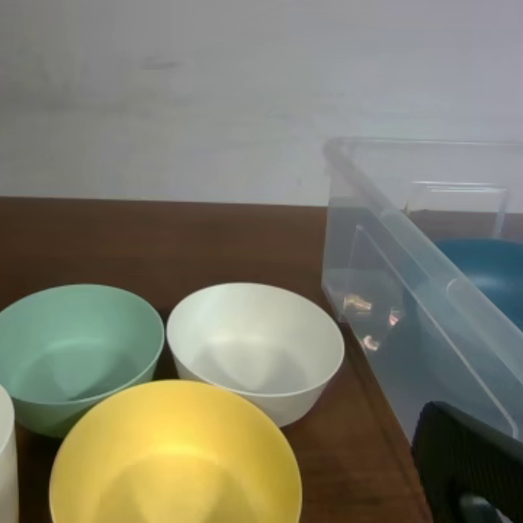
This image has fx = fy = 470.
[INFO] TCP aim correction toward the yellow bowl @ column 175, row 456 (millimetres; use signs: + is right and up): -11, -157
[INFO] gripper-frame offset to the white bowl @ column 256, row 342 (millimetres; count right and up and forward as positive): 50, -151, 241
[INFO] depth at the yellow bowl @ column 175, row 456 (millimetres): 283
